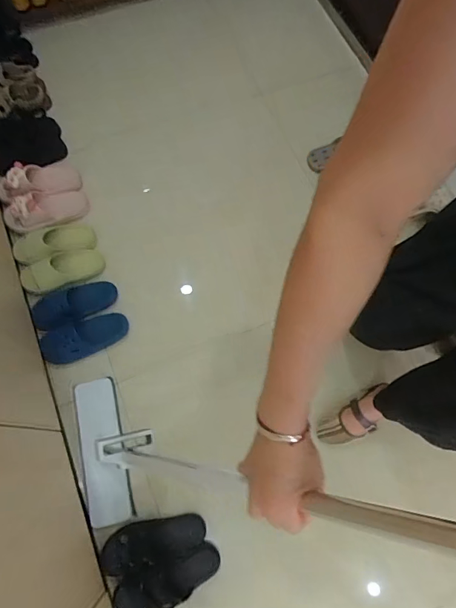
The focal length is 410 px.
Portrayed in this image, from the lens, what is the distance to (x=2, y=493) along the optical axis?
811 millimetres

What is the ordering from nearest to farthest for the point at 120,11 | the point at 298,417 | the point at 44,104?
the point at 298,417 → the point at 44,104 → the point at 120,11

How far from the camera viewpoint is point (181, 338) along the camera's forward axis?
1178 mm

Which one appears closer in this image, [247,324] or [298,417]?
[298,417]

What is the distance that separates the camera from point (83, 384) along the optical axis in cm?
109.5

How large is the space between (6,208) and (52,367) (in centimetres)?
51.6

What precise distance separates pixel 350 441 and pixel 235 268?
1.908 ft

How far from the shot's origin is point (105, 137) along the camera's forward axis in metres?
1.375

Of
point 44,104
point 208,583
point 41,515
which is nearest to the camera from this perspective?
point 41,515

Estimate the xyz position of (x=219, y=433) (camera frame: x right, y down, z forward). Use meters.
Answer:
(-0.022, 0.331, 1.057)

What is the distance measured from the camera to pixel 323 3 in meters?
1.625

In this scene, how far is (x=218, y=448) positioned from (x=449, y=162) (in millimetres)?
920

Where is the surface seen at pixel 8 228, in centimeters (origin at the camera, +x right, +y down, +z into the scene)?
(-63.2, -21.9, 118.2)

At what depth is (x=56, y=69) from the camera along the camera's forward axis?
1.591 meters

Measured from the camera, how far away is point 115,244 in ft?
4.107

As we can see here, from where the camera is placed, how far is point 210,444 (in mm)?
1039

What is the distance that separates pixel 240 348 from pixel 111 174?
2.429 feet

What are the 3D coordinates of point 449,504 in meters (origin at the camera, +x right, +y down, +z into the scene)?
(0.556, 0.504, 1.047)

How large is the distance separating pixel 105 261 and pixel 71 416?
0.447 m

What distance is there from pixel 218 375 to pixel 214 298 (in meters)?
0.231

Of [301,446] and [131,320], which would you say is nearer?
[301,446]

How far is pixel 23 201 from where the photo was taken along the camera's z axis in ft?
3.849

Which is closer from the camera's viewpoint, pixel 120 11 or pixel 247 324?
pixel 247 324
